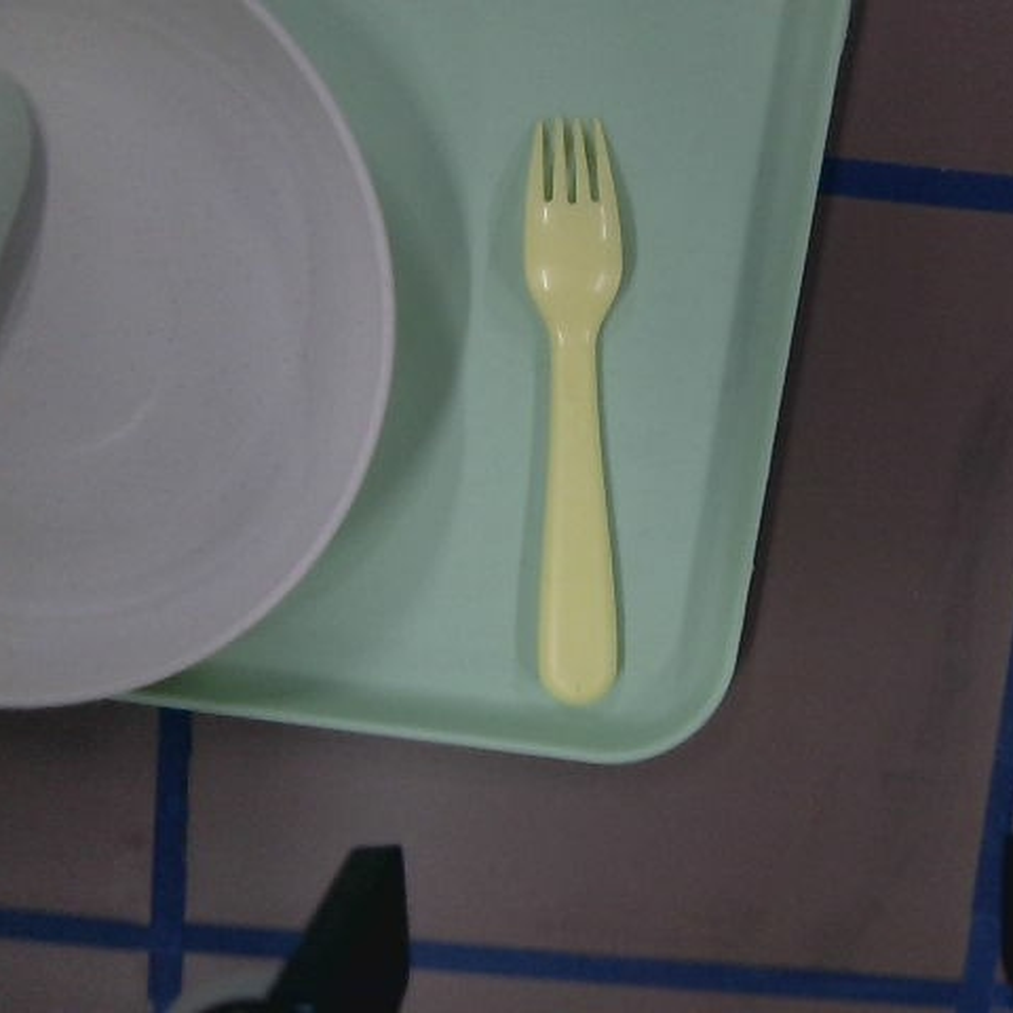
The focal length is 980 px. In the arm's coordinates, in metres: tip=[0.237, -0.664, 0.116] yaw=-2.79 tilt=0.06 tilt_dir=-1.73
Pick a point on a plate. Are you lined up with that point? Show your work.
Plate: at (190, 342)
Going straight down, the gripper lands at: (657, 691)
Error right in the image ~ -0.126 m
Error up in the image ~ 0.101 m
Image right, in the arm's axes = (cos(yaw), sin(yaw)) = (cos(-2.79), sin(-2.79)) = (-0.939, -0.344)
Image up, in the arm's axes = (-sin(yaw), cos(yaw)) = (0.344, -0.939)
Move = error right * image right + error up * image up = -0.126 * (-0.939, -0.344) + 0.101 * (0.344, -0.939) = (0.153, -0.051) m
Goal = tip + move = (0.237, -0.664) + (0.153, -0.051) = (0.390, -0.715) m
Length of the move = sqrt(0.153**2 + (-0.051)**2) = 0.161 m
Lined up (within 0.02 m)? 0.161 >= 0.02, so no
